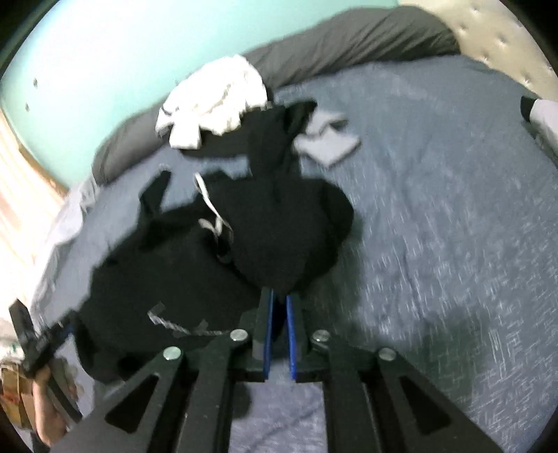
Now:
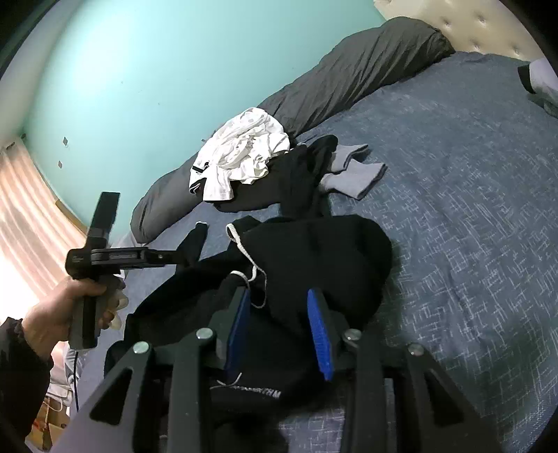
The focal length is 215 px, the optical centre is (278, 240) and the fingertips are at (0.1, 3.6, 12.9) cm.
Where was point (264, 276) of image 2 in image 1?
[230, 231]
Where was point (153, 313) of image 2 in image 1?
[115, 265]
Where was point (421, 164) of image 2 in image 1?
[396, 148]
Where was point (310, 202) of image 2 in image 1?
[280, 160]
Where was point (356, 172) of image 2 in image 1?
[330, 141]
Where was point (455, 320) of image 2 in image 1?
[404, 297]
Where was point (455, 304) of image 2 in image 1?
[406, 284]
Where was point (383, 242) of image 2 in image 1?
[346, 212]
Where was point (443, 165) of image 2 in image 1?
[417, 155]
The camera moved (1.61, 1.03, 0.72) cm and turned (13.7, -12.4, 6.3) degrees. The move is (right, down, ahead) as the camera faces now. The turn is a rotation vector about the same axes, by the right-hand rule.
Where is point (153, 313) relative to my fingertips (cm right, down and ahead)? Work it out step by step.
Match in image 1: (115, 265)
Lens distortion: too large to triangulate
Depth ≈ 27.8 cm
Right of the camera ≈ -19.3 cm
Down from the camera ≈ 11.3 cm
From the fingertips = (right, down, depth) - fingertips = (-19.3, 11.3, 27.8) - (0.1, 3.6, 12.9) = (-19.4, 7.7, 14.9) cm
Would the fingertips close on that exact spot? no
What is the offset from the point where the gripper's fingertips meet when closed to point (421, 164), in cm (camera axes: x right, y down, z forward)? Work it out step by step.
Match in image 1: (396, 148)
Lens distortion: too large to triangulate
Depth ≈ 23.6 cm
Right of the camera ≈ 19.7 cm
Down from the camera ≈ -10.5 cm
From the fingertips = (right, down, depth) - fingertips = (19.7, -10.5, 23.6) - (0.1, 3.6, 12.9) = (19.6, -14.1, 10.7) cm
Would the fingertips close on that exact spot? no
